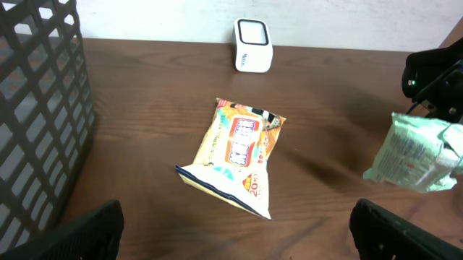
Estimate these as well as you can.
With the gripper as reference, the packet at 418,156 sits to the right.
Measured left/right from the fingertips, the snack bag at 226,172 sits ten millimetres to the left.
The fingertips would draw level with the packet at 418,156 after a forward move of one hundred one millimetres.
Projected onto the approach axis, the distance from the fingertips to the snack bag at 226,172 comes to one hundred ninety-eight millimetres.
